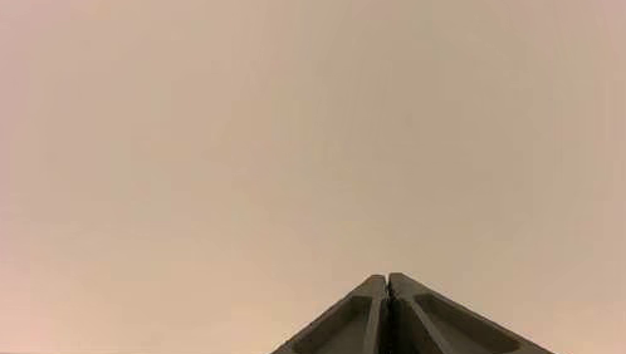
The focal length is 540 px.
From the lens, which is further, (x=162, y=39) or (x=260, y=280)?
(x=260, y=280)

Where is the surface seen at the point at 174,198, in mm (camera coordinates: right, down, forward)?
(-158, 26, 629)

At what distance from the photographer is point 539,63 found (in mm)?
528

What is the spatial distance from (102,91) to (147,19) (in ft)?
0.31

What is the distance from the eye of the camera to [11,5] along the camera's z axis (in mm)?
585

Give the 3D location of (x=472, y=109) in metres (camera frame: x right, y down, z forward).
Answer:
(0.166, -0.070, 0.550)

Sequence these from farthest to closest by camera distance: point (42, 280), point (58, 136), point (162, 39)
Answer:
point (42, 280) → point (58, 136) → point (162, 39)

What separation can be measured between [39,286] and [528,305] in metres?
0.61

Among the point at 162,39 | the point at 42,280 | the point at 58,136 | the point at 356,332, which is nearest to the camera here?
the point at 356,332

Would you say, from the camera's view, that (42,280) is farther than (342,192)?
Yes

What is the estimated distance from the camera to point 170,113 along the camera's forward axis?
596mm

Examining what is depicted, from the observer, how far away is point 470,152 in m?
0.56

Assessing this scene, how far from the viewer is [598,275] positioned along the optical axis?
587mm

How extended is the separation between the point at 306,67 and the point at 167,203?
0.23 metres

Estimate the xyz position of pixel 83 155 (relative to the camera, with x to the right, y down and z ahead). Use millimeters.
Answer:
(-258, -24, 628)

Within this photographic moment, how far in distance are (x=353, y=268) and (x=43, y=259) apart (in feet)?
1.26

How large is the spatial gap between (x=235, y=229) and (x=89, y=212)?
176 millimetres

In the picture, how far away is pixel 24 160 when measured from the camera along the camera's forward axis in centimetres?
64.2

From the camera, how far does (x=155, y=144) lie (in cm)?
61.1

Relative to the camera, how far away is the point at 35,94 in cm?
61.3

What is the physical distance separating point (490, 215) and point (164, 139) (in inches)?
14.64

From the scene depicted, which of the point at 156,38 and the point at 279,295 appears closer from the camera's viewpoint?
the point at 156,38

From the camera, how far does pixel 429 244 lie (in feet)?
1.98
